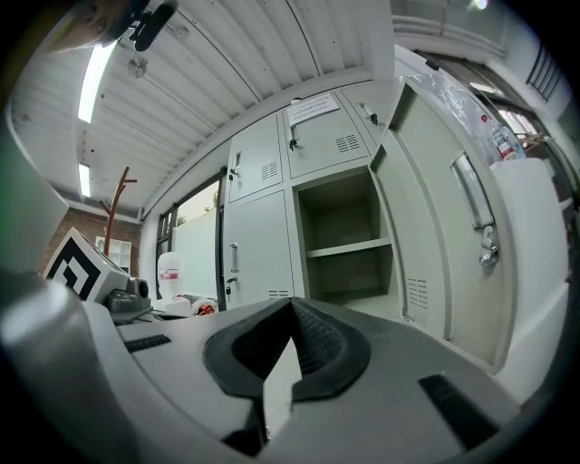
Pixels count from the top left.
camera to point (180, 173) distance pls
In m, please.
Depth: 1.850 meters.
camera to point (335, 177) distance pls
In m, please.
Depth: 0.396 meters.
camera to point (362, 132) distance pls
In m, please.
Depth: 0.368 meters.
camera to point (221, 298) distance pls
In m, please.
Depth: 1.371 meters.
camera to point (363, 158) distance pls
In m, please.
Depth: 0.354 meters.
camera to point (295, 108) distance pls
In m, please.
Depth: 0.508 meters.
